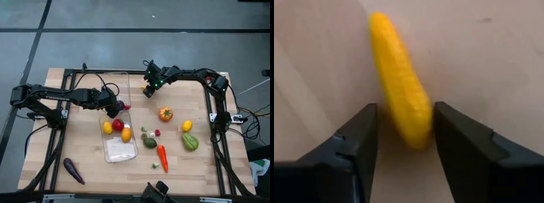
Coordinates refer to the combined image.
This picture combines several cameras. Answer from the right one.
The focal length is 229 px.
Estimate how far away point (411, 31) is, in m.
0.11
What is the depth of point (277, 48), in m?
0.12
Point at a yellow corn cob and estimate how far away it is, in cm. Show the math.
Position in the image: (398, 90)
Edge pixels: (368, 20), (427, 146)
Size in pixels = sqrt((427 - 368)^2 + (146 - 20)^2) = 139 px
Real size: about 6.3 cm
Distance = focal length * real size / size in pixels = 229 * 6.3 / 139 = 10.4 cm
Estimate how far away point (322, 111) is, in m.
0.12
